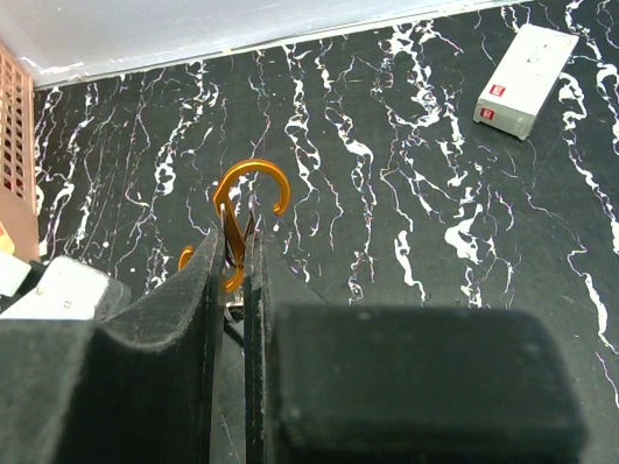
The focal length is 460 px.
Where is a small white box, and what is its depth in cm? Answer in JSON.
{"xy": [526, 79], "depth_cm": 43.9}
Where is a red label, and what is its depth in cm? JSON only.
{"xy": [486, 112], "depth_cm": 45.0}
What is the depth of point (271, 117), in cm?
53.3
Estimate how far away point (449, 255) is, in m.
0.408
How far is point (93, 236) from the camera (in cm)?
50.6
